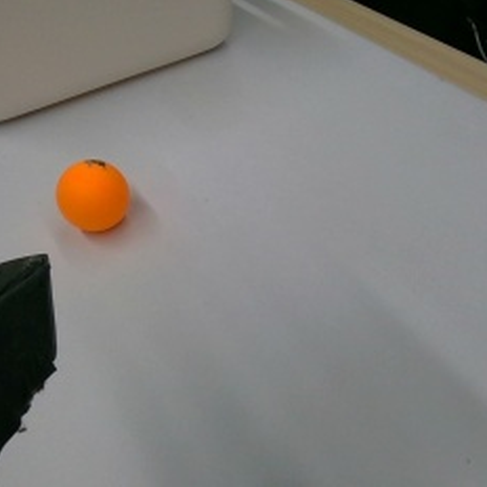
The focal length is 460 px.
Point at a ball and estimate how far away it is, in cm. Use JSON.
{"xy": [95, 196], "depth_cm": 24.2}
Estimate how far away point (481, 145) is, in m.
0.325
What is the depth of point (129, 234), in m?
0.267
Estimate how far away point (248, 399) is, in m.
0.203
